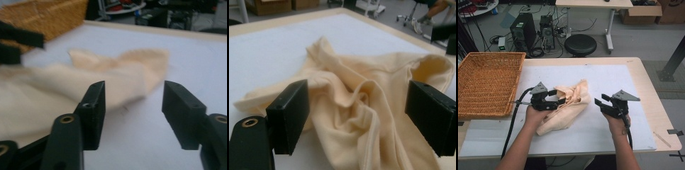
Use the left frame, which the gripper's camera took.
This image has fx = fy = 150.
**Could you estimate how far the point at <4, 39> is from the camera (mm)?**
Maybe 224 millimetres.

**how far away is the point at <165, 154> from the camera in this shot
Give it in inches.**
That's 6.3 inches.

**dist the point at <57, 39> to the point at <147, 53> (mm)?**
They're about 318 millimetres apart.

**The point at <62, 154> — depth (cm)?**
Around 5.0 centimetres.

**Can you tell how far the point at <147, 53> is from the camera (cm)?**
It's about 27.3 centimetres away.

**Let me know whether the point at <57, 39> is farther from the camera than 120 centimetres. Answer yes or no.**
No

